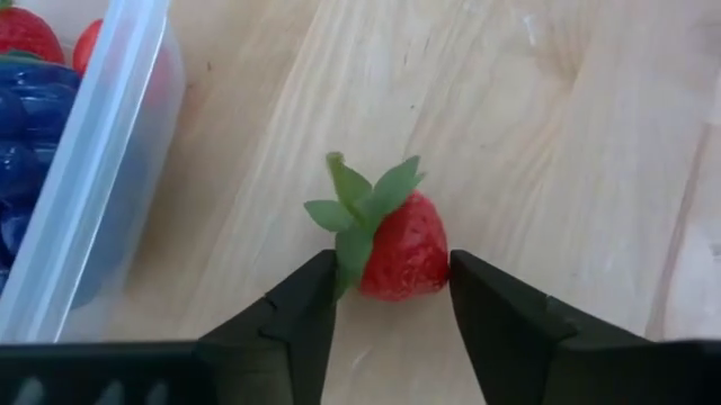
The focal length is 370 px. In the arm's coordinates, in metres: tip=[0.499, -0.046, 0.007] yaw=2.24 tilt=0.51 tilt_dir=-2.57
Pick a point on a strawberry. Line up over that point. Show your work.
Strawberry: at (401, 243)
Going straight down, the gripper lands at: (397, 269)
Gap right in the image ≈ 0.000 m
Gap up in the image ≈ 0.008 m
Image right, in the arm's axes = (cos(yaw), sin(yaw)) = (cos(2.24), sin(2.24)) = (-0.620, 0.784)
Image up, in the arm's axes = (-sin(yaw), cos(yaw)) = (-0.784, -0.620)
Move = gap right × image right + gap up × image up = 0.000 × (-0.620, 0.784) + 0.008 × (-0.784, -0.620) = (-0.006, -0.005) m
New position = tip + move = (0.499, -0.046) + (-0.006, -0.005) = (0.493, -0.051) m
Length of the move = √((-0.006)² + (-0.005)²) = 0.008 m
Lined up before the move (within 0.02 m)? 0.008 < 0.02, so yes
